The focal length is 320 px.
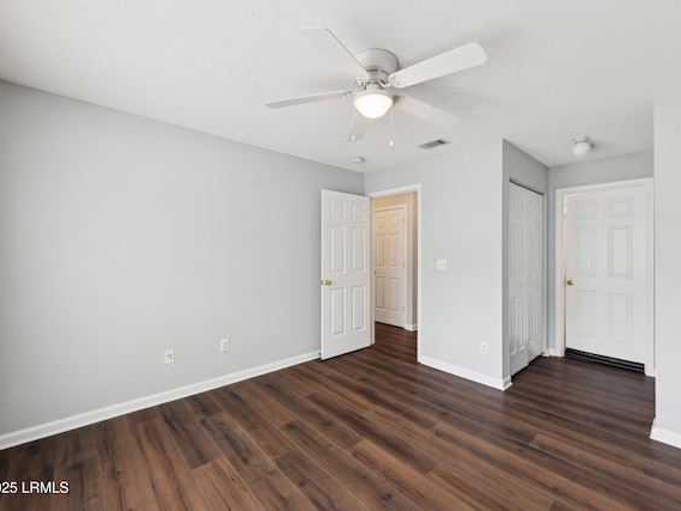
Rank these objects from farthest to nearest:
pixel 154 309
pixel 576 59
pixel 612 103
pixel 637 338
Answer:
pixel 637 338, pixel 154 309, pixel 612 103, pixel 576 59

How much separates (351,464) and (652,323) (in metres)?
3.45

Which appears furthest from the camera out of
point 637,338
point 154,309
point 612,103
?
point 637,338

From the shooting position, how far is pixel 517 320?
10.8 feet

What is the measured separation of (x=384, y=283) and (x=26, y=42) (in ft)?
15.5

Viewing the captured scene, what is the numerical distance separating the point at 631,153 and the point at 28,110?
525 centimetres

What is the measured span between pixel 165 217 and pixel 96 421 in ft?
5.34

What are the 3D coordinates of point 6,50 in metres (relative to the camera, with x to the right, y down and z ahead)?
(-1.81, -1.12, 1.85)

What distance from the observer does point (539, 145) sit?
3.06 meters

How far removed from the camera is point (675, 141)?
1984mm

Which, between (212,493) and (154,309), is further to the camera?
(154,309)

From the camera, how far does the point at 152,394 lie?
8.98 feet

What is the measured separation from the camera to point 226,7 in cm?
145

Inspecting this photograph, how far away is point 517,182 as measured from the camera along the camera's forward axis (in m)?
3.21

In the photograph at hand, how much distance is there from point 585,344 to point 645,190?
184cm

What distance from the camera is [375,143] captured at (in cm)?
310

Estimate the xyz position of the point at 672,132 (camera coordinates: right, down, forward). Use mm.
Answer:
(2184, -811, 1998)

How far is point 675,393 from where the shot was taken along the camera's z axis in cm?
200

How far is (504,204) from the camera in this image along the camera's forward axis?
9.64 ft

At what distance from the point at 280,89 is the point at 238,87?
0.91 feet

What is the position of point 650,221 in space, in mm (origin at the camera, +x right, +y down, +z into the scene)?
(3255, -352, 3197)

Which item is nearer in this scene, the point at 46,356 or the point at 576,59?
the point at 576,59

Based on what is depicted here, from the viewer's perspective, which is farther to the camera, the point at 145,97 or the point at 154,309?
the point at 154,309
